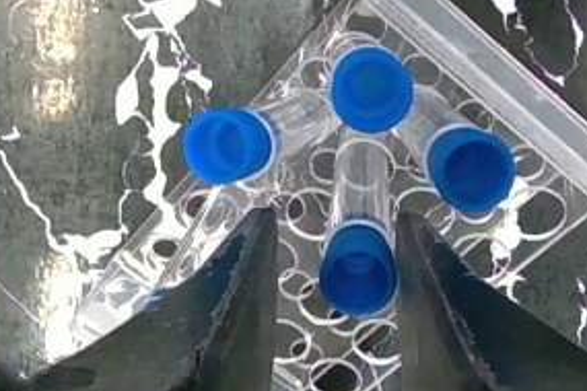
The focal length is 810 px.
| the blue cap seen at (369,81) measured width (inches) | 0.5 |
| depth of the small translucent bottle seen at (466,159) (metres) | 0.128 |
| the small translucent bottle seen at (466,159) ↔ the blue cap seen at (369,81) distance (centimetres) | 2.0 |
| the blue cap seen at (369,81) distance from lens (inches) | 4.8 |
